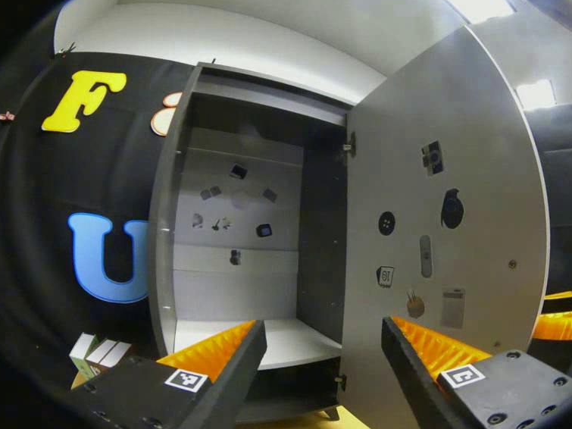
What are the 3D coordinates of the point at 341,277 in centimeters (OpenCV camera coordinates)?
(11.3, 15.0, 48.2)

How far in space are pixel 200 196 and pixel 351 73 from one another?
1278 millimetres

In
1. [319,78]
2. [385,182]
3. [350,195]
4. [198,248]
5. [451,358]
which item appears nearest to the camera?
[451,358]

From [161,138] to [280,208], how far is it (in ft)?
1.599

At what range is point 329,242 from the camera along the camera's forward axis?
0.544 m

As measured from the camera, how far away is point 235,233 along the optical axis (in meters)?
0.665

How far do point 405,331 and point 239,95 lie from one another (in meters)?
0.485

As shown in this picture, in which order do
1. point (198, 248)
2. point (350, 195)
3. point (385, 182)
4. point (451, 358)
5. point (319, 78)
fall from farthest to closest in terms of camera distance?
point (319, 78)
point (198, 248)
point (350, 195)
point (385, 182)
point (451, 358)

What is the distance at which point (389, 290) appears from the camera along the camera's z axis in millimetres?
335

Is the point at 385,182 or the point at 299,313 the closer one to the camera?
the point at 385,182

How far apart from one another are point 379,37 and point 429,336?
6.186ft

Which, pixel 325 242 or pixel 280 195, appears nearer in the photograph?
pixel 325 242

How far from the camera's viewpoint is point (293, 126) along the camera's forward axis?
56.2 centimetres

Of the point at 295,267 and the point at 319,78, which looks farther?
the point at 319,78

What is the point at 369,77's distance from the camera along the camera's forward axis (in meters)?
1.308

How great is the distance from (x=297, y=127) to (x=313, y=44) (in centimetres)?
110.7

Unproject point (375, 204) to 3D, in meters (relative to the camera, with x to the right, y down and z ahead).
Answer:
(0.154, -0.020, 0.396)

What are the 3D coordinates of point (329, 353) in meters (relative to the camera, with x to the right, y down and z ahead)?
(0.081, 0.335, 0.429)

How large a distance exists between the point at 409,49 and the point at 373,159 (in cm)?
164.4

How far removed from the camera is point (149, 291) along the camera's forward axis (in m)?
0.296

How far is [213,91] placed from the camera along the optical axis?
1.290 feet

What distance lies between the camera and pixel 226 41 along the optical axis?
2.789ft

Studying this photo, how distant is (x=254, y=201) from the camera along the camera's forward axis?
70.1 centimetres
